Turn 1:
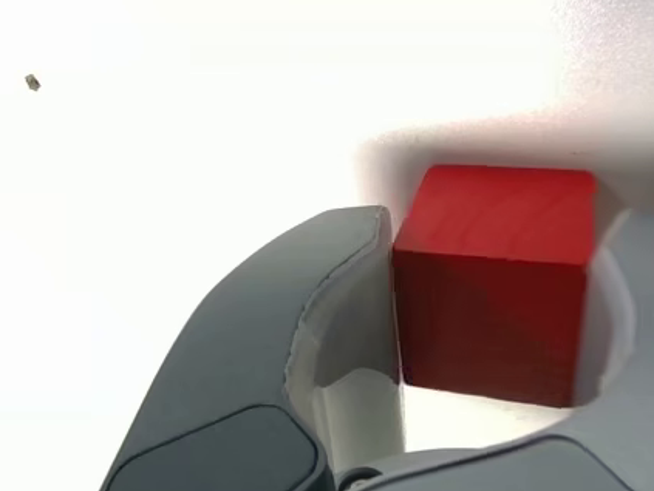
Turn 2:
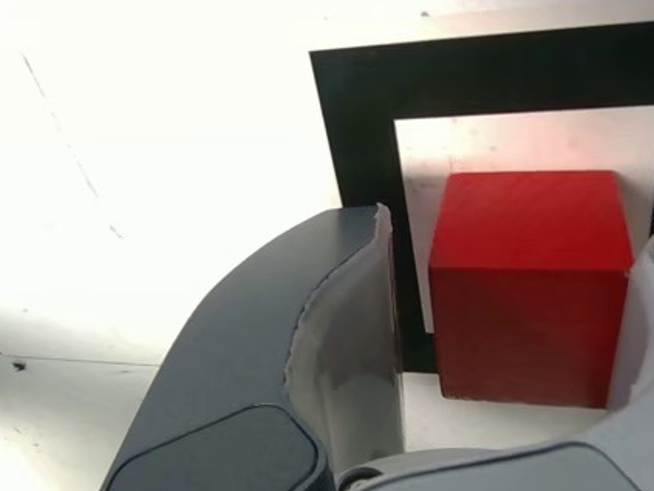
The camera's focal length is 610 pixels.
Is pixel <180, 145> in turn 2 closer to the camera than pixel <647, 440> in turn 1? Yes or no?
No.
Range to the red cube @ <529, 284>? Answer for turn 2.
11.5 cm.
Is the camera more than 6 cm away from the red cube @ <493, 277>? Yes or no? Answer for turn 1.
Yes.
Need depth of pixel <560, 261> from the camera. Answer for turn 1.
10.5 cm.
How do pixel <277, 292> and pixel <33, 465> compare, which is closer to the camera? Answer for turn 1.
Pixel <277, 292>.
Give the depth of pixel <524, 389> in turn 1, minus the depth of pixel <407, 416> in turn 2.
-9.0 cm.
